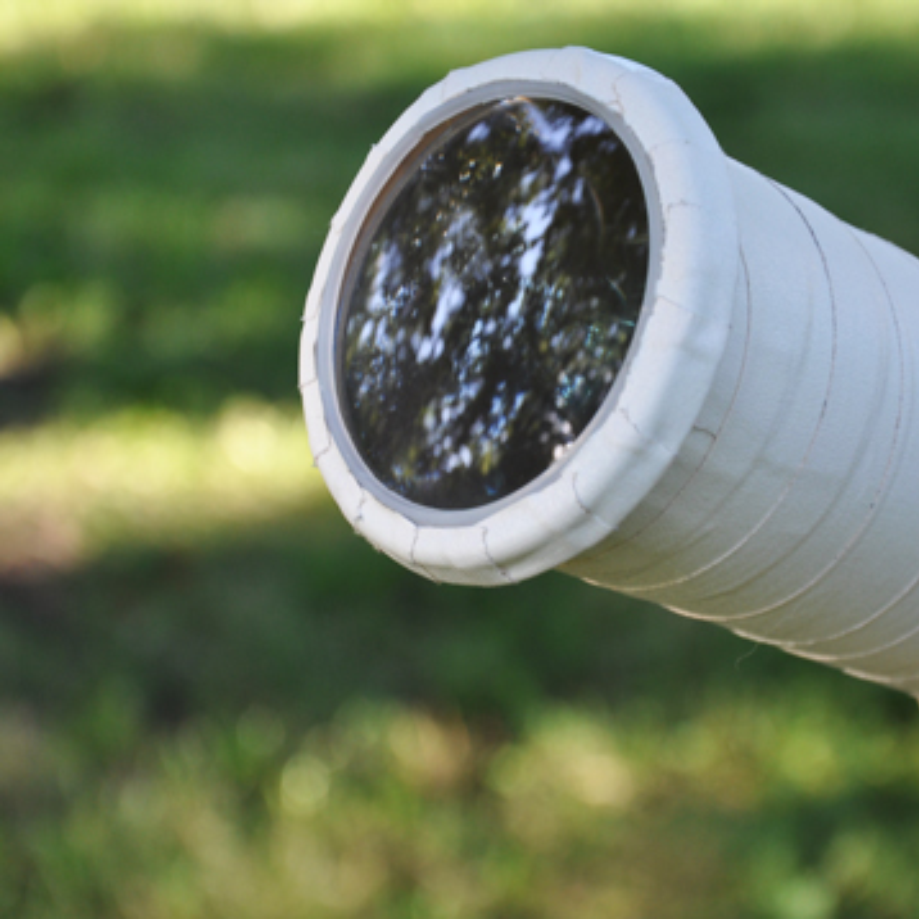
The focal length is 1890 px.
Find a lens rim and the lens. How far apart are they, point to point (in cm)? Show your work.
Lens rim: pixel (653, 352), depth: about 35.3 cm
Lens: pixel (491, 304), depth: about 38.4 cm
Difference in the image plane: about 3.5 cm
Depth difference = 38.4 - 35.3 = 3.1 cm
Straight-line distance = sqrt(difference in the image plane^2 + depth difference^2) = sqrt(3.5^2 + 3.1^2) = 4.7 cm
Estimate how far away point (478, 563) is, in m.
0.365
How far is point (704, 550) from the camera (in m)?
0.379
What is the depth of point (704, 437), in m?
0.362
